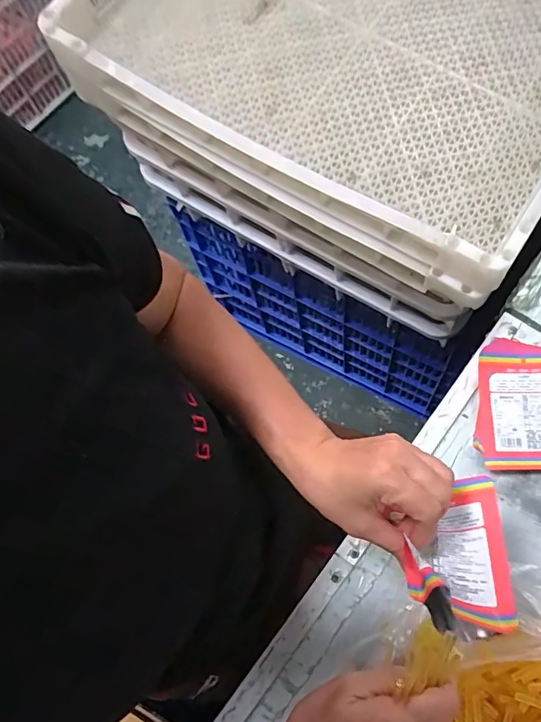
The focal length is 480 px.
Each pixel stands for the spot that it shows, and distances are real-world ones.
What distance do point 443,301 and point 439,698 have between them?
54.3cm

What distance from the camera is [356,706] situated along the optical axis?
271 millimetres

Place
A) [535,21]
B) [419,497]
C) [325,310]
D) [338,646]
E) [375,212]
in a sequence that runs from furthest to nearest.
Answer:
[325,310] → [535,21] → [375,212] → [338,646] → [419,497]

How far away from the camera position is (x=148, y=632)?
1.189 ft

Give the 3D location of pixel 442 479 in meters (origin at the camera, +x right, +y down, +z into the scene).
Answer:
(0.129, 0.090, 0.333)

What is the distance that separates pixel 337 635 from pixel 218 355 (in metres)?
0.298

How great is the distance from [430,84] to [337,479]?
0.583 metres

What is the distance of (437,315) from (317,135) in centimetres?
28.1

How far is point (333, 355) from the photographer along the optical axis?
46.51 inches

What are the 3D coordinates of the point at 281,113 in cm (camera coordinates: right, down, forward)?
(2.7, -30.1, 69.8)

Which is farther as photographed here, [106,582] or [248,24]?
[248,24]

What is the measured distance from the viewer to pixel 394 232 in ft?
2.003

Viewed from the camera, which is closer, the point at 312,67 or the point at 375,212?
the point at 375,212

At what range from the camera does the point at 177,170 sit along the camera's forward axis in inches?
33.51

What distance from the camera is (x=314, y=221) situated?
26.30 inches

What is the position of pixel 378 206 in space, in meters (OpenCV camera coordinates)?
(0.131, -0.169, 0.584)

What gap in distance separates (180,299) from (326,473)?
0.187 meters

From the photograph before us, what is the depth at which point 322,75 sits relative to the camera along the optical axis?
712 mm

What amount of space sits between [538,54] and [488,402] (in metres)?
0.489

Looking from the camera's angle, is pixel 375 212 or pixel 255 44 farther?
pixel 255 44

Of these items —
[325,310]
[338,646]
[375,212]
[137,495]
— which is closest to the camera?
[137,495]

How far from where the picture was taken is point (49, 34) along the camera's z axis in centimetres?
74.6

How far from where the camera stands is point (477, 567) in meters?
0.330
